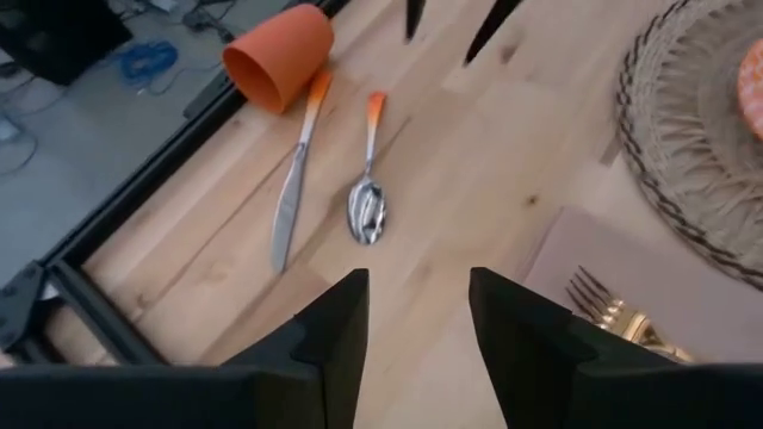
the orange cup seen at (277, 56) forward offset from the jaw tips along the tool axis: 301mm
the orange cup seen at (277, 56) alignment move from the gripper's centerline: left: 114mm and up: 75mm
